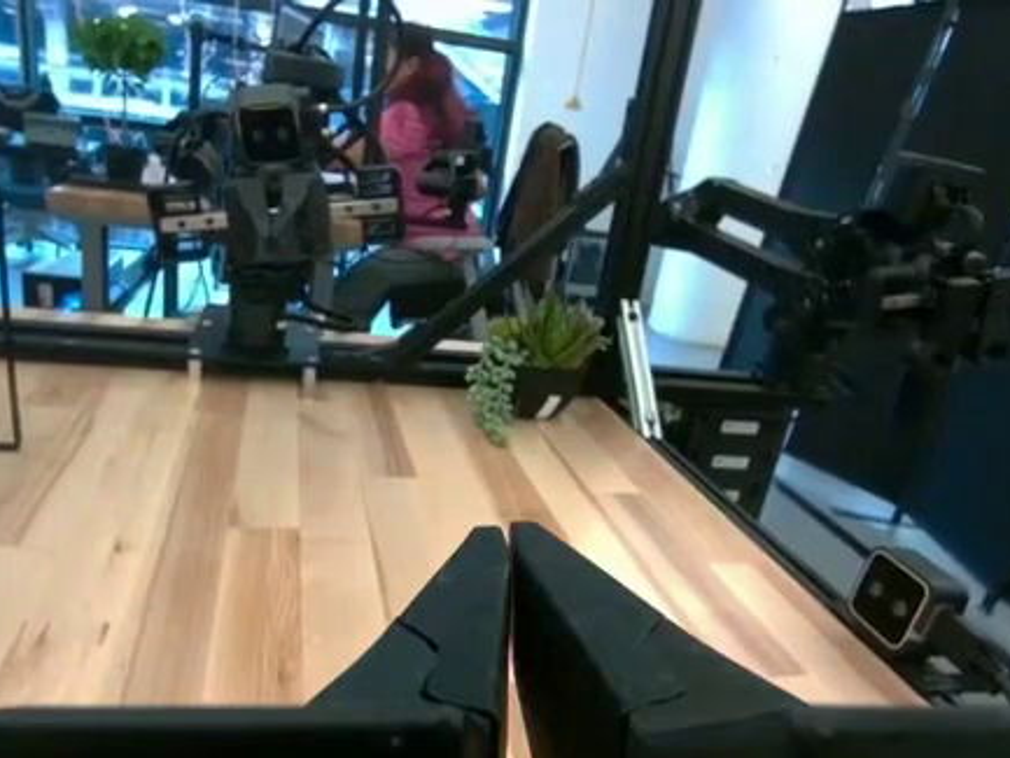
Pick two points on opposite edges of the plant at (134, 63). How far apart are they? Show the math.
Physical size ≈ 17.8 cm
Edges: (106, 78), (164, 48)
Apparent size = √((164 − 106)² + (78 − 48)²) = 65 px
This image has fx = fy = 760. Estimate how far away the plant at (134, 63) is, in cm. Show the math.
Distance = focal length × physical size ÷ apparent size = 760 × 17.8 ÷ 65 = 208.1 cm
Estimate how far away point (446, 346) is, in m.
0.83
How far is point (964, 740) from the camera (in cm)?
3.5
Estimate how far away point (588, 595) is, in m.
0.08
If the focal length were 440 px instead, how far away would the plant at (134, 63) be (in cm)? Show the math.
Distance = focal length × physical size ÷ apparent size = 440 × 17.8 ÷ 65 = 120.5 cm
